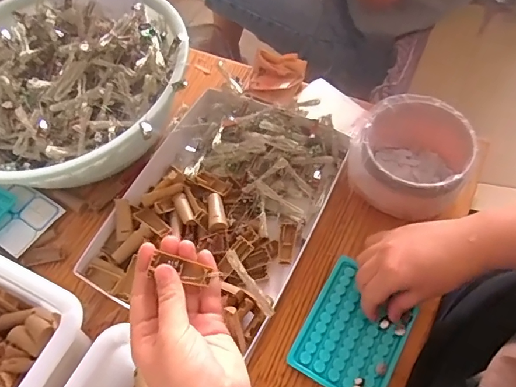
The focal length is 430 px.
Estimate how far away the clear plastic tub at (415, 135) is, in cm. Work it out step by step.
Endpoints: (347, 157), (476, 157)
Physical span ≈ 14.7 cm
Apparent span = 476 - 347 = 129 px
Depth = focal length × physical span / apparent span = 430 × 14.7 / 129 = 49.0 cm
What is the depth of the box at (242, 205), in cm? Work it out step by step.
Endpoints: (246, 98), (127, 302)
Physical span ≈ 27.9 cm
Apparent span = √((246 - 127)² + (302 - 98)²) = 236 px
Depth = focal length × physical span / apparent span = 430 × 27.9 / 236 = 50.8 cm
